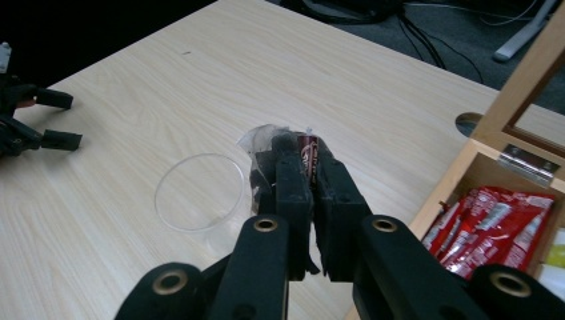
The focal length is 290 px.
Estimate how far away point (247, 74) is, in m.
0.457
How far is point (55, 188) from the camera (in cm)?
35.1
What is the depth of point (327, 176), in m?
0.091
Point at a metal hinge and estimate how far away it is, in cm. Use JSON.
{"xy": [520, 162], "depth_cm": 24.2}
